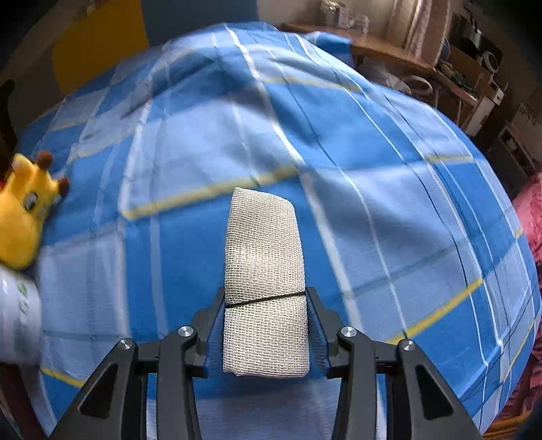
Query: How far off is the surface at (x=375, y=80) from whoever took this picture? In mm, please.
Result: 521mm
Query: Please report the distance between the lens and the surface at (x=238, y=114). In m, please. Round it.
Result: 0.21m
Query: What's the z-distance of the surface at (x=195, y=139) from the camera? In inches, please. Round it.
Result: 8in
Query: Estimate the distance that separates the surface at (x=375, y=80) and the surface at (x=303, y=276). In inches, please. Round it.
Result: 32in
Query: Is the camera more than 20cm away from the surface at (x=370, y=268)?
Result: No
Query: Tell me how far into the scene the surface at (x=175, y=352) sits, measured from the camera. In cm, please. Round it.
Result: 6cm
